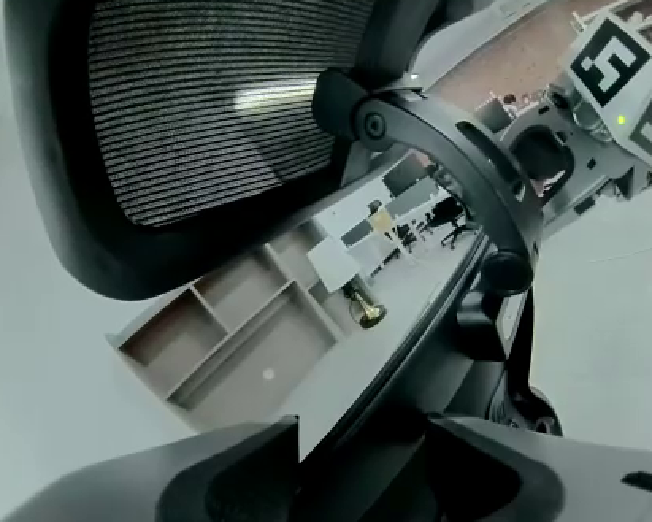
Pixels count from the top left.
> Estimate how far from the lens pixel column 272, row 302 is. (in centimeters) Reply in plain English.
In this image, the depth of pixel column 272, row 302 is roughly 93.5cm.
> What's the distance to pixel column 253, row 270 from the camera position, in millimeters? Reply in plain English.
Along the camera's viewing axis, pixel column 253, row 270 is 938mm out.
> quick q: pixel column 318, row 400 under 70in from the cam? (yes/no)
Yes
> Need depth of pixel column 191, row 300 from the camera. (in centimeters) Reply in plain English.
The distance from the camera to pixel column 191, row 300 is 80.3cm.
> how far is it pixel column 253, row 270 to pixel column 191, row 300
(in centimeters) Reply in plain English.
The vector from pixel column 253, row 270 to pixel column 191, row 300 has a length of 25.4cm.
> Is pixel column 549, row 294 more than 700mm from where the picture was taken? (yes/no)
Yes
